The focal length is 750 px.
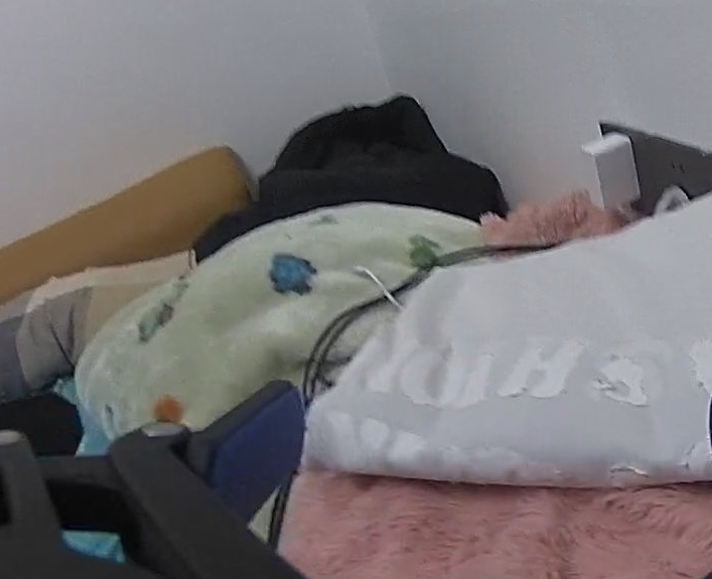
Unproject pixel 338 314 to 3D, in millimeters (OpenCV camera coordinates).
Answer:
(-17, 24, 710)

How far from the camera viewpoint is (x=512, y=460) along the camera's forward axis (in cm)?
32.6

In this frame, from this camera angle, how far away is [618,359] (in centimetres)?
32.8

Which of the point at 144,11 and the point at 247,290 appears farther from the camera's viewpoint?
the point at 144,11

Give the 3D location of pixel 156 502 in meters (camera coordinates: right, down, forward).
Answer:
(-0.023, 0.024, 0.081)

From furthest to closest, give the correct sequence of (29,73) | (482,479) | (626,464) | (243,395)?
(29,73) → (243,395) → (482,479) → (626,464)

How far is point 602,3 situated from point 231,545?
2.057 ft

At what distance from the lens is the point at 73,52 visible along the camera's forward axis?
1.45 meters

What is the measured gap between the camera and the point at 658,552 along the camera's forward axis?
271mm

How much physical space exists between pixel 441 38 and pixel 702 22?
670mm

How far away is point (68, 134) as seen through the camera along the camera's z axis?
1496mm

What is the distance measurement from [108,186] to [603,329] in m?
1.38

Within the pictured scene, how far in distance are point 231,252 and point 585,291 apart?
1.605 ft

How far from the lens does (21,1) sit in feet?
4.56

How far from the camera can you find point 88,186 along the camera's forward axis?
5.035 ft

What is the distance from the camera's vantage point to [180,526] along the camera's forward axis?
0.08m

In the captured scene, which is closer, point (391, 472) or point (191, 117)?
point (391, 472)

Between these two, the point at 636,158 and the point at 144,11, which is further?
the point at 144,11

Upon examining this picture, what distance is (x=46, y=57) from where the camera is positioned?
1438mm

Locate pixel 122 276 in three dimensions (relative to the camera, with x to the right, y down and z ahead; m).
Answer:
(-0.413, -0.016, 1.277)

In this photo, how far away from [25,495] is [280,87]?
1536 mm

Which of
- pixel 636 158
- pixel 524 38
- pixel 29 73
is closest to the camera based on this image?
pixel 636 158

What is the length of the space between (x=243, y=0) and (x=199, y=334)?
978 mm
